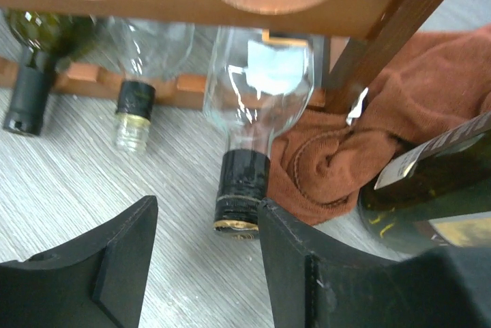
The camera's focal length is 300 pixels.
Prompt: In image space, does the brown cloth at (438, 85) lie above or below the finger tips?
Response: above

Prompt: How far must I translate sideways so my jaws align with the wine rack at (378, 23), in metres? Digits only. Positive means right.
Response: 0.084

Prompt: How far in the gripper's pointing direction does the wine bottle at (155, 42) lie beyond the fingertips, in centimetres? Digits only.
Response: 13.5

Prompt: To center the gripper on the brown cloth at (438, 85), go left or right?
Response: right

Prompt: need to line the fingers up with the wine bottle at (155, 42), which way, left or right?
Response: left

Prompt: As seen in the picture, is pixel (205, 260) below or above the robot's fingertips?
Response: below

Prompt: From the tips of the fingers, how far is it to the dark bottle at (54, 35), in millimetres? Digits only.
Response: 217

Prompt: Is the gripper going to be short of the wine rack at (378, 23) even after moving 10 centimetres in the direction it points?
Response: no

